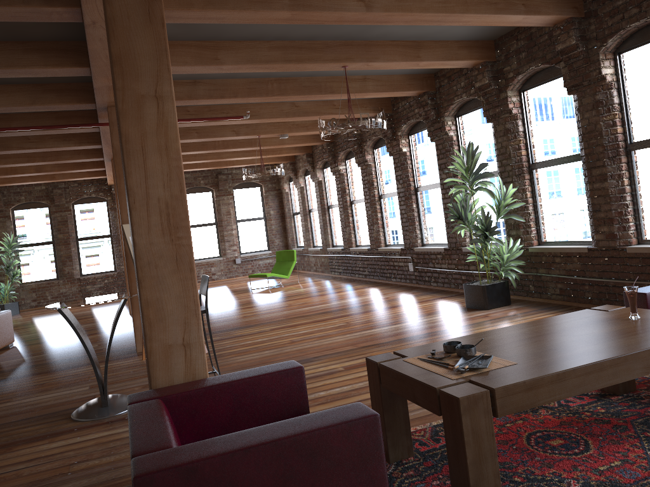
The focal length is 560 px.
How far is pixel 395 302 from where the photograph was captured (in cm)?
847

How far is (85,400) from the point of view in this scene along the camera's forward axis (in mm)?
5019

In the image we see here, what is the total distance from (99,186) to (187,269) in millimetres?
13743

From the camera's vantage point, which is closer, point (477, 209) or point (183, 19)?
point (183, 19)

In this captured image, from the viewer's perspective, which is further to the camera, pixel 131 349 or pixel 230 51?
pixel 131 349

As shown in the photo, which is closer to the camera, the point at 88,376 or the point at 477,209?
the point at 88,376

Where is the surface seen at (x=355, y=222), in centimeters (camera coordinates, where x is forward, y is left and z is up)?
(1263, -68, -11)

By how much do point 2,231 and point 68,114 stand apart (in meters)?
8.20

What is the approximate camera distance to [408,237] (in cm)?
1006

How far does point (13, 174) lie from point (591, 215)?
11.1m

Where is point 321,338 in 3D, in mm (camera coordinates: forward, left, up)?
(6429, 40, -1389)

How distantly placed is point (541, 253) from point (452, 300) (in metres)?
1.54

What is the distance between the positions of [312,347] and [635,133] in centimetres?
402

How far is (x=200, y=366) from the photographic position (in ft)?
9.56

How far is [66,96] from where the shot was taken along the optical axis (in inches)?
269

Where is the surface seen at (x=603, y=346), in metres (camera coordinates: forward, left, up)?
(2.71, -1.34, -0.62)

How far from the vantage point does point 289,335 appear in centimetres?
686

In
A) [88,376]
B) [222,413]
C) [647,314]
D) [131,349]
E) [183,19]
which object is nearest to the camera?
[222,413]

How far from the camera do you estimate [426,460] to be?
2.91 metres

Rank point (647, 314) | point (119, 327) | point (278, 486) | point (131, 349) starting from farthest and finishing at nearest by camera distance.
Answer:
point (119, 327), point (131, 349), point (647, 314), point (278, 486)

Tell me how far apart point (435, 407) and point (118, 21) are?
2.41 meters

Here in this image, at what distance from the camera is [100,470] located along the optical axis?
132 inches

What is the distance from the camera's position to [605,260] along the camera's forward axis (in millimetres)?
6047
